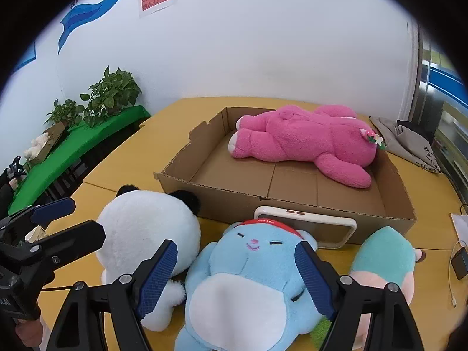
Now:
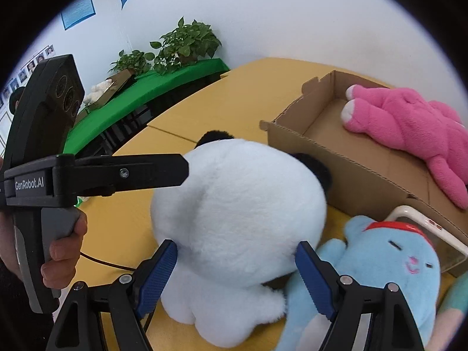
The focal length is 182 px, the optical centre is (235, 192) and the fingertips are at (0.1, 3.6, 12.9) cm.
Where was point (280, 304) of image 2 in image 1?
[180, 290]
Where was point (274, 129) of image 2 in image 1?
[161, 177]
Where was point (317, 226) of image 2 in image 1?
[193, 239]
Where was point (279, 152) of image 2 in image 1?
[161, 194]
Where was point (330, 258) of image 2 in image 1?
[206, 254]
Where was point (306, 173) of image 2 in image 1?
[177, 206]
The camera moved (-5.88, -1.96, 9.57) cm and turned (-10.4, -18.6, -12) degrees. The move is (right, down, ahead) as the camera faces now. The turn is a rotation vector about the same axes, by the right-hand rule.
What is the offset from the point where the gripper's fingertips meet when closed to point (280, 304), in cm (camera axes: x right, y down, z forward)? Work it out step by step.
In image 1: (180, 290)
Lens distortion: large, but it has little effect on this depth
Without the rotation = (180, 290) rotated by (10.4, 18.6, 12) degrees = (229, 241)
Disparity in y = 241 - 304 = -63 px
Pixels from centre = 241 - 192 = 49 px
Depth = (focal length * move down - pixels from centre * move ahead) / disparity = (182 * (-1.96) - 49 * 9.57) / (-63) = (-356.72 - 468.93) / (-63) = -825.65 / (-63) = 13.1 cm
Right of the camera: about 3.9 cm
Down from the camera: about 9.6 cm
From the fingertips = (right, down, depth) - fingertips = (3.9, 9.6, 13.1) - (0.1, 3.6, 12.9) = (3.8, 6.0, 0.2) cm
Would the fingertips close on that exact spot? no
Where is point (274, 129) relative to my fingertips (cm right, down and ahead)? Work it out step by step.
In image 1: (161, 177)
Lens distortion: too large to triangulate
Depth by eye: about 19.5 cm
Right of the camera: about 4.4 cm
Down from the camera: about -7.2 cm
From the fingertips = (right, down, depth) - fingertips = (4.4, -7.2, 19.5) - (0.1, 3.6, 12.9) = (4.3, -10.8, 6.6) cm
Would the fingertips close on that exact spot? no
